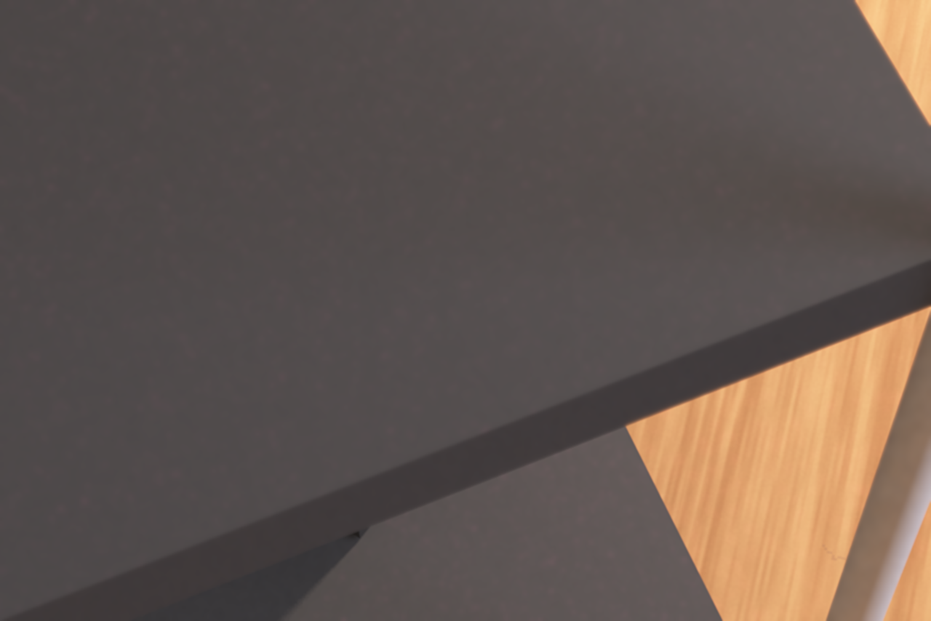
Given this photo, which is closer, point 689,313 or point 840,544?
point 689,313

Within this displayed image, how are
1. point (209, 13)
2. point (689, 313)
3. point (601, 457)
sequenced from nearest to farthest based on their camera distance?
point (689, 313) → point (209, 13) → point (601, 457)

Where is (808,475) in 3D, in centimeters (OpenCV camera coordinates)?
(8.0, 3.9, 58.3)

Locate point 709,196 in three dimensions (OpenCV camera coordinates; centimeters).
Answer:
(3.2, -1.5, 32.9)

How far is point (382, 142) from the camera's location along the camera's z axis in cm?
33.3

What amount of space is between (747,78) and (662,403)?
46mm

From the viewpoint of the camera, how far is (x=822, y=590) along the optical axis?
56.9cm

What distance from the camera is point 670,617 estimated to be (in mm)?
550

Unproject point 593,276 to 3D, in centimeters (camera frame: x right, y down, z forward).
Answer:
(1.7, -0.4, 32.4)

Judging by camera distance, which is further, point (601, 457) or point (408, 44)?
point (601, 457)

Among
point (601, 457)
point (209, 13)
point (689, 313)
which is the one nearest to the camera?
point (689, 313)

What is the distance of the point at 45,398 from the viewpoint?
1.037 ft

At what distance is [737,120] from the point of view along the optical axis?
0.334 meters

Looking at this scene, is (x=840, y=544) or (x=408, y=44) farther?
(x=840, y=544)

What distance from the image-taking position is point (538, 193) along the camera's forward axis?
0.329 metres

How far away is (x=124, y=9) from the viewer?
344 mm

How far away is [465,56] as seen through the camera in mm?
340

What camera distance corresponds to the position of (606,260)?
12.78 inches

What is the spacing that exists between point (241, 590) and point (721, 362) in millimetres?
250

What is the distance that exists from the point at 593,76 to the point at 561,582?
0.773 ft

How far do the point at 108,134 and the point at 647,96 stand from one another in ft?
0.239

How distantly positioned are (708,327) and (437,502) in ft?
0.821

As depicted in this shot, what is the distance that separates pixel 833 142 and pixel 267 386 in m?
0.083
